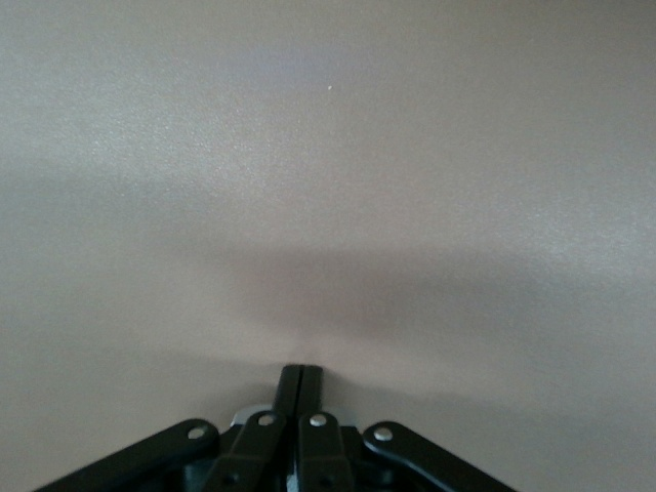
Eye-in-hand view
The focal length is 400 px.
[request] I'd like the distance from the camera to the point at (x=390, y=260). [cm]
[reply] 15.0cm
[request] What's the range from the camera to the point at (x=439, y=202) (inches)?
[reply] 5.9in
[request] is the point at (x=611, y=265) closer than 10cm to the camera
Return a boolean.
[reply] false
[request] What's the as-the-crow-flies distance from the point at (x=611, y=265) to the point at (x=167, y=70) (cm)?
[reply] 18.3cm
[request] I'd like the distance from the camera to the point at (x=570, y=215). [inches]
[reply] 5.9in
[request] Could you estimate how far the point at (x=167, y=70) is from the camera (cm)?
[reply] 14.6cm
